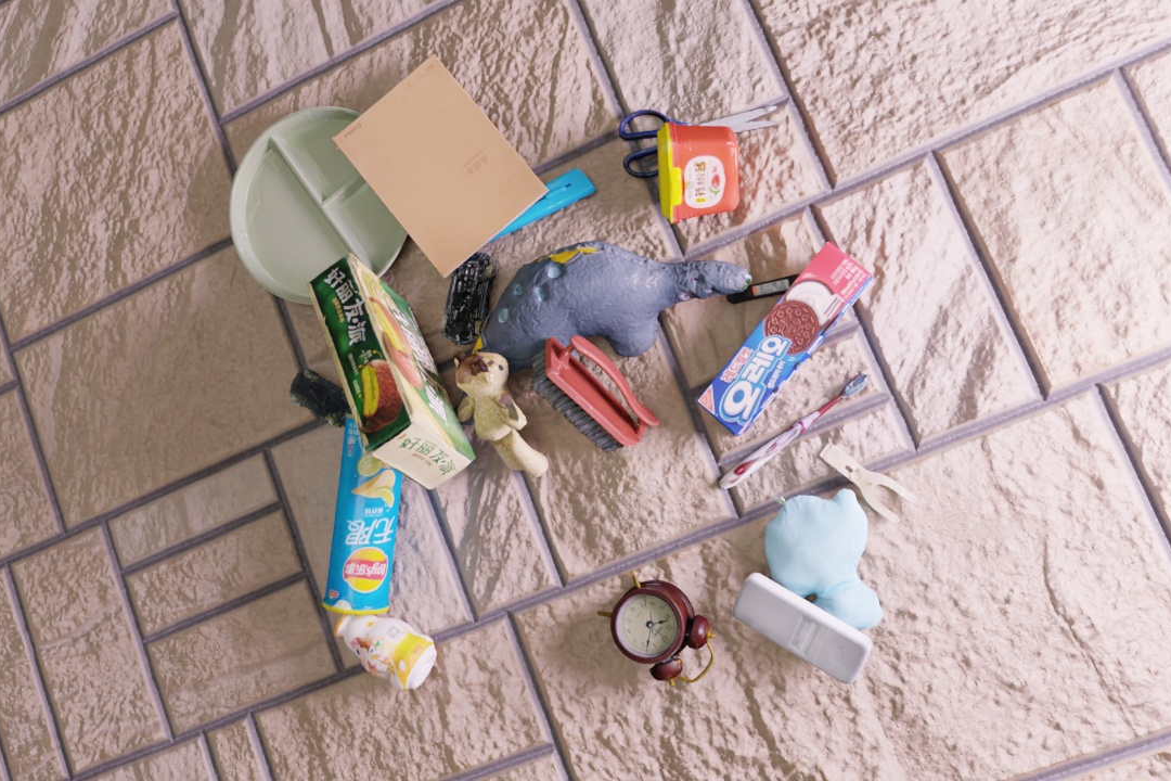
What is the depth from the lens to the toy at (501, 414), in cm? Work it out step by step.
Opposite edges: (476, 351), (527, 474)
Actual span parallel to the image plane ≈ 13.8 cm
Apparent span = √((527 - 476)² + (474 - 351)²) = 133 px
Focal length ≈ 990 px
Distance = focal length × actual span / apparent span = 990 × 13.8 / 133 = 102.7 cm
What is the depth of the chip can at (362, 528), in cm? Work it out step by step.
Opposite edges: (354, 420), (331, 612)
Actual span parallel to the image plane ≈ 21.0 cm
Apparent span = √((354 - 331)² + (612 - 420)²) = 193 px
Distance = focal length × actual span / apparent span = 990 × 21.0 / 193 = 107.7 cm
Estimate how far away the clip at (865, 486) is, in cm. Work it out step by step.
Opposite edges: (819, 456), (898, 517)
Actual span parallel to the image plane ≈ 10.0 cm
Apparent span = √((898 - 819)² + (517 - 456)²) = 100 px
Distance = focal length × actual span / apparent span = 990 × 10.0 / 100 = 99.0 cm
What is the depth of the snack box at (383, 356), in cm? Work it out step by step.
Opposite edges: (336, 261), (436, 487)
Actual span parallel to the image plane ≈ 25.3 cm
Apparent span = √((436 - 336)² + (487 - 261)²) = 247 px
Distance = focal length × actual span / apparent span = 990 × 25.3 / 247 = 101.4 cm
